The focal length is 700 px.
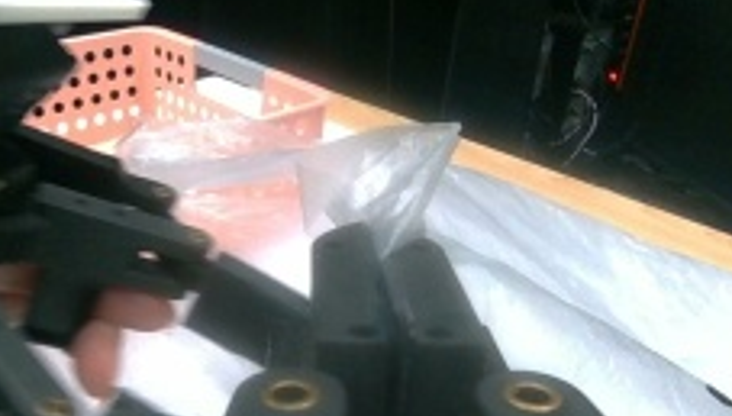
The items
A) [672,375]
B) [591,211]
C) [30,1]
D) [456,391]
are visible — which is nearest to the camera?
[456,391]

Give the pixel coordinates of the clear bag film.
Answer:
[375, 185]

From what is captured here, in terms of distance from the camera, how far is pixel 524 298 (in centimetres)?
36.5

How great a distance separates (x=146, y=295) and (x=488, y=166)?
0.416 metres

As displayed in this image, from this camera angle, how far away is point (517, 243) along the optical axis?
43.1 centimetres

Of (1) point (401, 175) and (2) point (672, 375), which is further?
(2) point (672, 375)

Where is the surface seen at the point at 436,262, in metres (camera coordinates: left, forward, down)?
(-0.010, 0.100, 0.008)

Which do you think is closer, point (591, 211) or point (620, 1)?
point (591, 211)

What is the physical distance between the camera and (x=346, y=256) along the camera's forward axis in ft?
0.340

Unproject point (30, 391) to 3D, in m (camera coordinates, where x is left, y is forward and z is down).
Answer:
(0.063, 0.126, 0.035)

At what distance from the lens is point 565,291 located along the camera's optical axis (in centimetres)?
38.2

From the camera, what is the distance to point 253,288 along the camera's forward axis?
195 mm

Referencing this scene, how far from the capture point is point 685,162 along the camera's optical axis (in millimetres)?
1836

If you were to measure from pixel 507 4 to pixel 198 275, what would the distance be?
4.777 feet

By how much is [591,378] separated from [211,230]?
0.207 m

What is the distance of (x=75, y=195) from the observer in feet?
0.606

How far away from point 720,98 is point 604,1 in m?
0.390

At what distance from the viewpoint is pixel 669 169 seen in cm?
187.8
